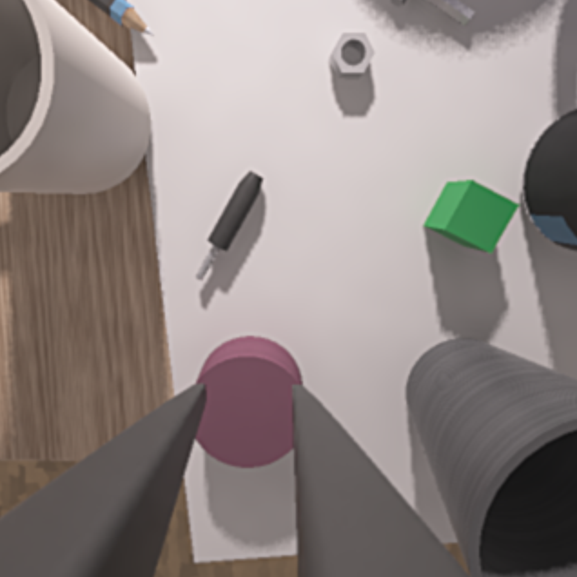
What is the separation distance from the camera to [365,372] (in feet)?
0.64

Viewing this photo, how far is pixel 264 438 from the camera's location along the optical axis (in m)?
0.17

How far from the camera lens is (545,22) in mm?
157

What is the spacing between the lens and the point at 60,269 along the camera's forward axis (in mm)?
177

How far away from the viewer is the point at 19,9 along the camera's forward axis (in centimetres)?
11.5

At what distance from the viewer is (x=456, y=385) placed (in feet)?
0.50

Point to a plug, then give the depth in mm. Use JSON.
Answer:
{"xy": [231, 218], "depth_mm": 161}

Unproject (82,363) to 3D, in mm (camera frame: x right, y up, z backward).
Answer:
(-103, -35, -189)

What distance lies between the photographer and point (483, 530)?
15.5cm

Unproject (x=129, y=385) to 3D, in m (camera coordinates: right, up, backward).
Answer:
(-0.080, -0.046, -0.193)

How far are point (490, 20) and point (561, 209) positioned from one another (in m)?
0.09

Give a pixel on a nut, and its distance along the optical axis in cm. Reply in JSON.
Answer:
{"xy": [356, 44], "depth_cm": 15.2}

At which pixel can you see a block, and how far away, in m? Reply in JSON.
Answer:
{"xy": [470, 215], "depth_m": 0.154}

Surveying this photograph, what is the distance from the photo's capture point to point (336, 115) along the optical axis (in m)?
0.16

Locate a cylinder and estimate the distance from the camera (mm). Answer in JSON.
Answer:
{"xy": [247, 401], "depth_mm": 168}
